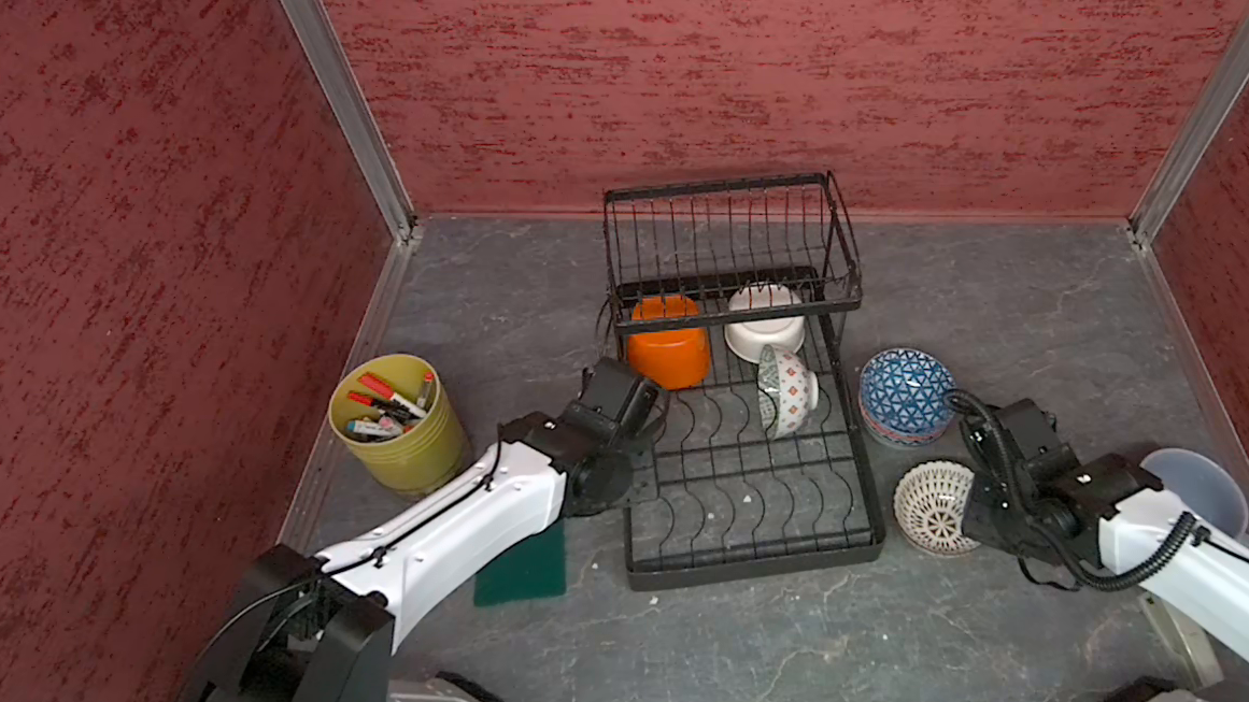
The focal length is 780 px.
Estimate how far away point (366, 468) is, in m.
0.872
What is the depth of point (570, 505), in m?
0.627
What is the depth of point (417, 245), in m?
1.226
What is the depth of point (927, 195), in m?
1.238
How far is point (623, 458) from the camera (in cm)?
78.9
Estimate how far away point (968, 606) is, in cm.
86.2
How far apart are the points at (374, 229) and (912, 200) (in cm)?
84.4
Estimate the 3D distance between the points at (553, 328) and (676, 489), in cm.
31.2
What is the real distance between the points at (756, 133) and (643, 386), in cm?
54.3
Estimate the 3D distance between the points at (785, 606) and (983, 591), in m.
0.224
